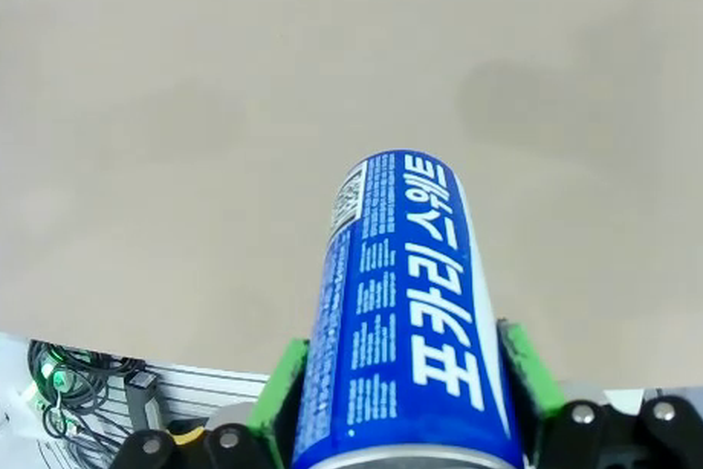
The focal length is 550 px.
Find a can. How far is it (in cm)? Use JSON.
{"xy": [408, 448], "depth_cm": 9.2}
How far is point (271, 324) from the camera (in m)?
0.465
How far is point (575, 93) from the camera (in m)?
0.356
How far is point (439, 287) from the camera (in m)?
0.131
